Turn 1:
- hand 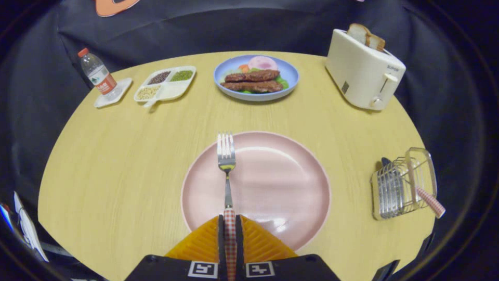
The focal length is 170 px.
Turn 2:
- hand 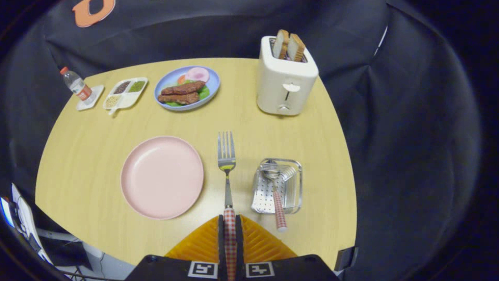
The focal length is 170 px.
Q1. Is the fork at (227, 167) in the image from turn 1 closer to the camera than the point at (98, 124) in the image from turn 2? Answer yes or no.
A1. yes

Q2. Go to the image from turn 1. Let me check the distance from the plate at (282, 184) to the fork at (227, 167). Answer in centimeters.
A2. 8.9

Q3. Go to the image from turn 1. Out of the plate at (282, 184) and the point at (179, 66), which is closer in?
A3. plate at (282, 184)

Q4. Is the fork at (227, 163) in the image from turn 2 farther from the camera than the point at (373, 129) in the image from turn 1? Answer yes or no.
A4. no

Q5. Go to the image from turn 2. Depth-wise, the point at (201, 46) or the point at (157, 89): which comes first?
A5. point at (157, 89)

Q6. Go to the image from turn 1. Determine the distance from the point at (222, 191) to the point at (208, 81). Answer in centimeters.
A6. 31.8

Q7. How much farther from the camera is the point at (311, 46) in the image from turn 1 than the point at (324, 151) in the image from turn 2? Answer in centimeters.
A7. 14.1

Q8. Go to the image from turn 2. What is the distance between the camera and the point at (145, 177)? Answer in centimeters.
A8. 32.1

